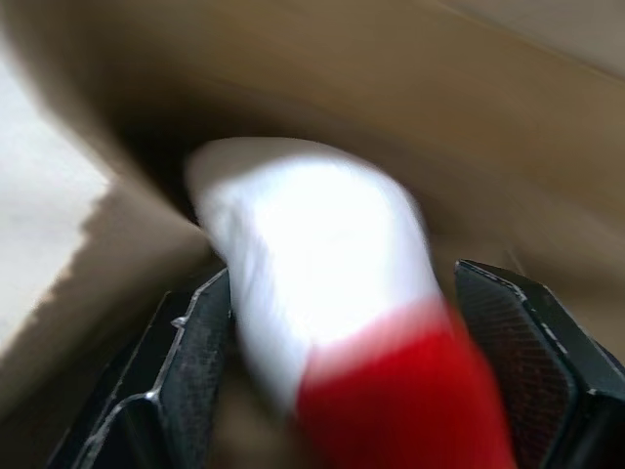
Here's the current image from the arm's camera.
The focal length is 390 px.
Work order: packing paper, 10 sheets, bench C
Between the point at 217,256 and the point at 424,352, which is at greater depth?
point at 217,256
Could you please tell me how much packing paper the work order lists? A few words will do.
10 sheets
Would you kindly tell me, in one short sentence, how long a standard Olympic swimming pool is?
A standard Olympic swimming pool is 50 metres long.
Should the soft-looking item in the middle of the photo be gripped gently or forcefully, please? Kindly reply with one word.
Gently
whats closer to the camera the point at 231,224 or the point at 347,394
point at 347,394
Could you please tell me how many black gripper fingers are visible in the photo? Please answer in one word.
Two
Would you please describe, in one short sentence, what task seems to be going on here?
The gripper seems to be picking up or putting down a red and white item in a brown container.
